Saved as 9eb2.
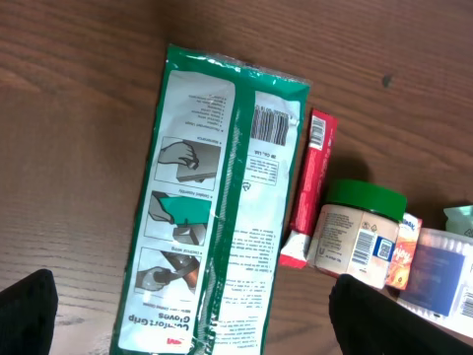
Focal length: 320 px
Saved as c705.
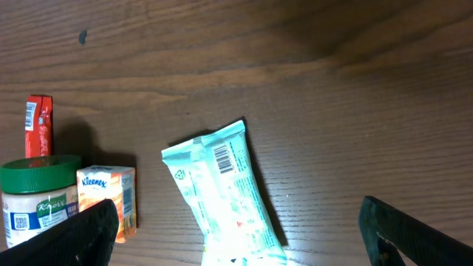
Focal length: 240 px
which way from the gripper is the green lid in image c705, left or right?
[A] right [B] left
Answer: B
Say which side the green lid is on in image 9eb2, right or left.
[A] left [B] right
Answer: B
